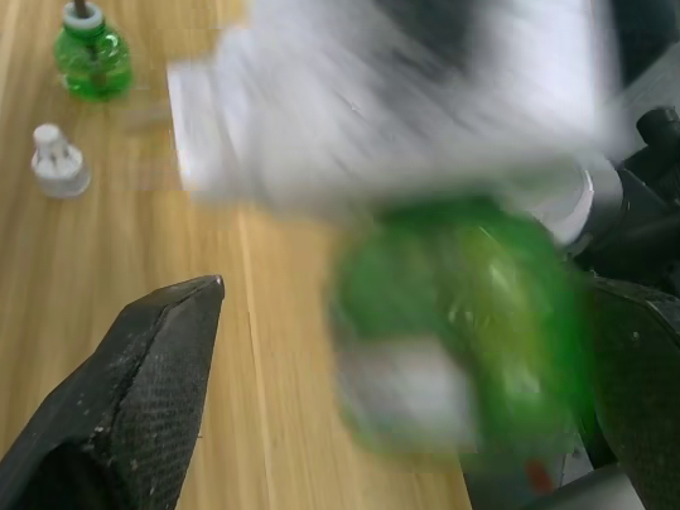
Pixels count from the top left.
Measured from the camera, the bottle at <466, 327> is 81 millimeters away.
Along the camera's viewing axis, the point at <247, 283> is 290 millimeters out.
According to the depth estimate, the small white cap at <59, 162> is 277 millimeters from the camera.
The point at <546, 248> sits 82 millimeters from the camera.
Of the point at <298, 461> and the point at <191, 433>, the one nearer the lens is the point at <191, 433>.
